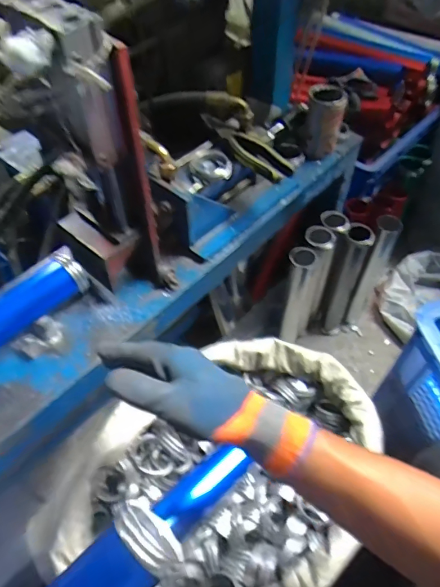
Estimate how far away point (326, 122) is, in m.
0.732
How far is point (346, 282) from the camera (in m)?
0.955
